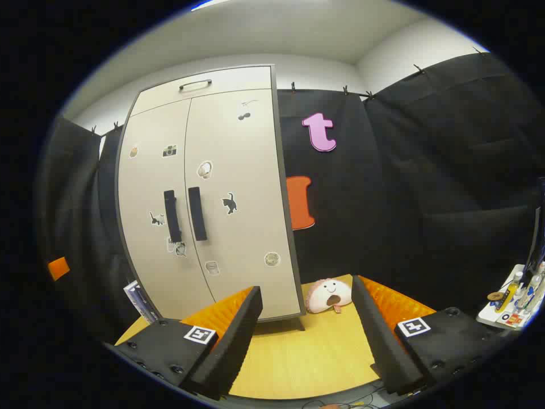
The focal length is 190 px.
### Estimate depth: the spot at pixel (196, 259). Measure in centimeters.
Approximately 47.1cm.

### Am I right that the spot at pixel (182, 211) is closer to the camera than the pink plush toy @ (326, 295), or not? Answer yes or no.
Yes.

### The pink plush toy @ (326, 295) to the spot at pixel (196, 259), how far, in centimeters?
Approximately 54.7cm.

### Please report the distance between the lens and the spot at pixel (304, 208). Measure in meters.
Approximately 0.997m.

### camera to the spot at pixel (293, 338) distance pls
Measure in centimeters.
Approximately 51.3cm.

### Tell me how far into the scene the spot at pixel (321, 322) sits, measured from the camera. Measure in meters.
Approximately 0.579m.

